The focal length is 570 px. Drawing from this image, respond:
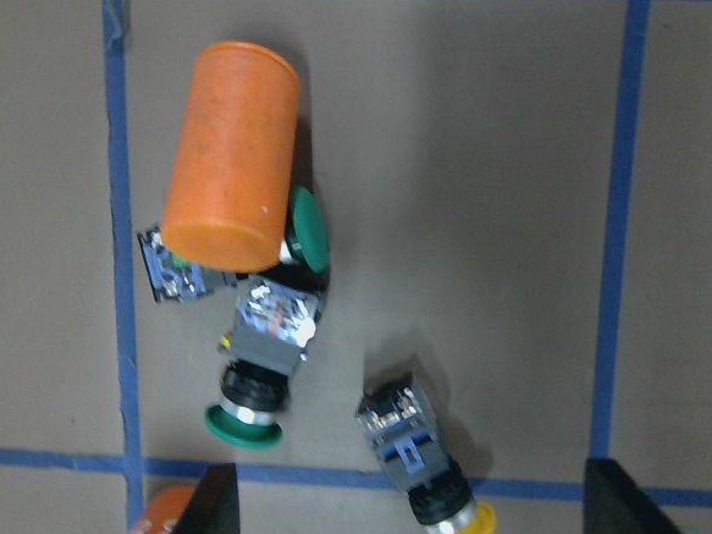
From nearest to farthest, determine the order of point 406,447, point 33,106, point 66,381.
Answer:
1. point 406,447
2. point 33,106
3. point 66,381

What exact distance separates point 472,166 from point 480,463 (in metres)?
0.15

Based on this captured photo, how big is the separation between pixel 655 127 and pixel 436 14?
113 millimetres

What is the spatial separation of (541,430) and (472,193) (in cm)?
12.5

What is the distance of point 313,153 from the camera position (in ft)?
0.89

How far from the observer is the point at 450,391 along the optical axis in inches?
11.25

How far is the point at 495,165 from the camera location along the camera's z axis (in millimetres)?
267

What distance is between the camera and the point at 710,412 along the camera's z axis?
10.94 inches

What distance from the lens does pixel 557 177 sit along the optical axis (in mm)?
265

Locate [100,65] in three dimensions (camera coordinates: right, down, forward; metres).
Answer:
(-0.121, -0.096, 0.271)

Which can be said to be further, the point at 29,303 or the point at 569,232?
the point at 29,303

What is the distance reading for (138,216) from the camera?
282mm

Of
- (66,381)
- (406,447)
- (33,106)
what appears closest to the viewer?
(406,447)

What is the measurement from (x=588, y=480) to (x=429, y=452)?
12.1cm

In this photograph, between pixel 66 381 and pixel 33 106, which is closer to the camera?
pixel 33 106

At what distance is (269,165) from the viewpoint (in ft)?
0.72

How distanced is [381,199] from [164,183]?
0.11m

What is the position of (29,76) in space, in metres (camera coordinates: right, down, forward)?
(-0.157, -0.092, 0.274)

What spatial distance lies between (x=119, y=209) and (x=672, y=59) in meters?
0.27

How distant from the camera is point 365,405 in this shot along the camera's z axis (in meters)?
0.27

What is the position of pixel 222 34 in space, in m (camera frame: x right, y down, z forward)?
(-0.062, -0.108, 0.266)

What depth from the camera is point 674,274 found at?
0.27m
